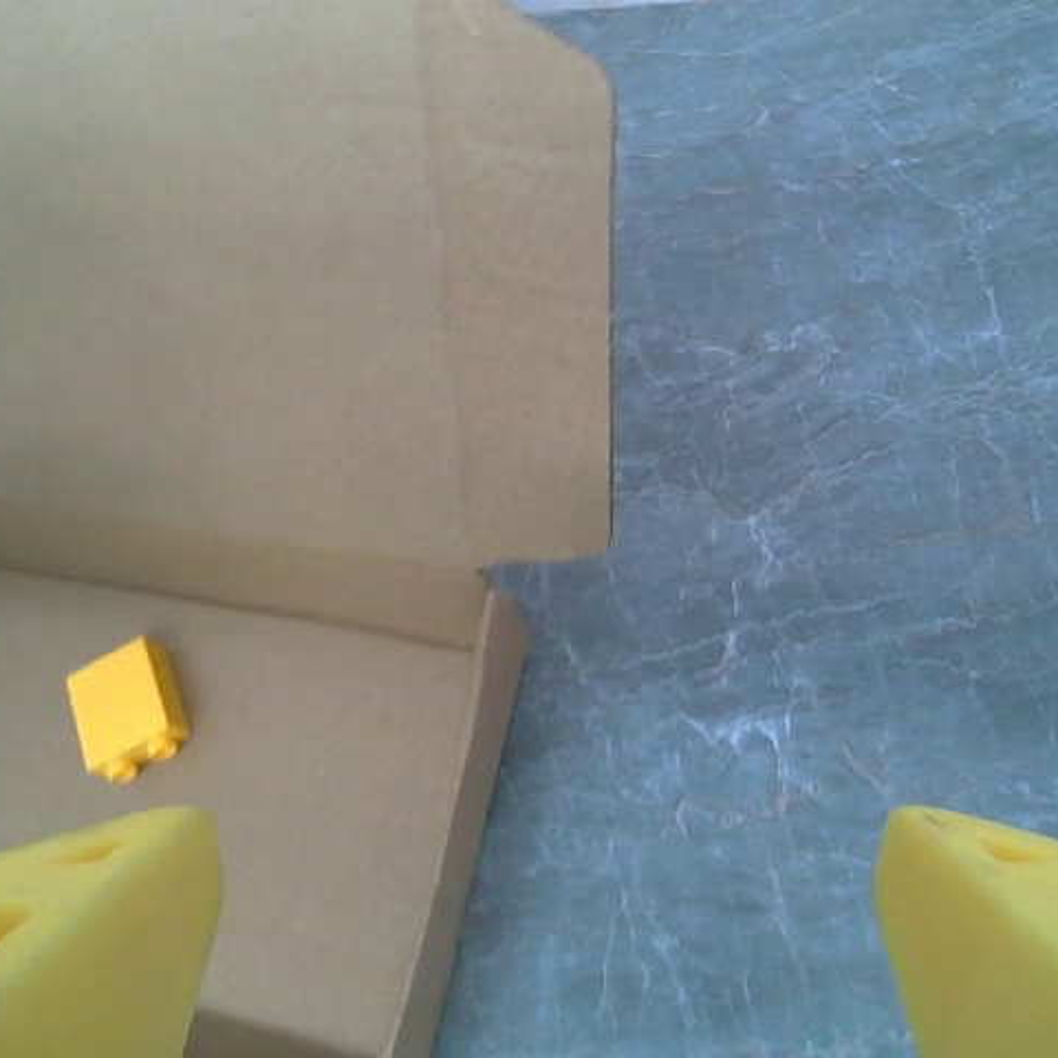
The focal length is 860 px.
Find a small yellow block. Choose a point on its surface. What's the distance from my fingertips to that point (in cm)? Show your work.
Where the fingertips would meet: at (548, 845), depth: about 9.3 cm
Small yellow block: at (131, 721), depth: about 29.7 cm
Ahead = object depth - fingertip depth = 29.7 - 9.3 = 20.4 cm
Right of the fingertips: about -14.4 cm
Down from the fingertips: about 3.4 cm
Distance = sqrt(ahead^2 + right^2 + down^2) = sqrt(20.4^2 + (-14.4)^2 + 3.4^2) = 25.2 cm
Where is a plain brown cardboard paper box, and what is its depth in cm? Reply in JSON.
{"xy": [219, 292], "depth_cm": 22.8}
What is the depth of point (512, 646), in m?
0.273
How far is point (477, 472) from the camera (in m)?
0.233
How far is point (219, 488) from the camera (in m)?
0.266
